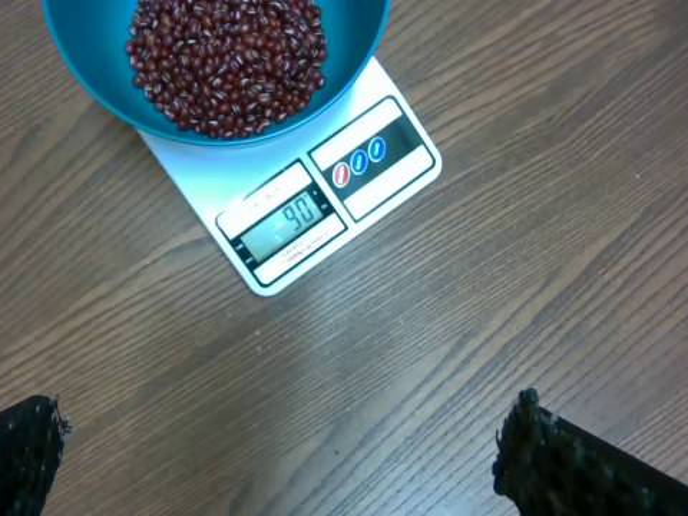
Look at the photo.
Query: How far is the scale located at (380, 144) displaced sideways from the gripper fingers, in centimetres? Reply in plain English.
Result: The off-center distance of the scale located at (380, 144) from the gripper centerline is 6.0 cm to the right.
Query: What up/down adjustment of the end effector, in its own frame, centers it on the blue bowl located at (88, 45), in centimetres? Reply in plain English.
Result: The gripper's vertical error to the blue bowl located at (88, 45), expressed in its own frame, is 6.6 cm up.
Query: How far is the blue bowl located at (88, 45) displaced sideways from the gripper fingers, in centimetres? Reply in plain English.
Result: The off-center distance of the blue bowl located at (88, 45) from the gripper centerline is 10.5 cm to the left.
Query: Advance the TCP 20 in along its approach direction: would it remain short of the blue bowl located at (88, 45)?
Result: nope
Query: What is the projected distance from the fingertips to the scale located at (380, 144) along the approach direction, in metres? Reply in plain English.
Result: Counting only the direction the gripper points, the scale located at (380, 144) is ahead of the jaw tips by 0.234 m.
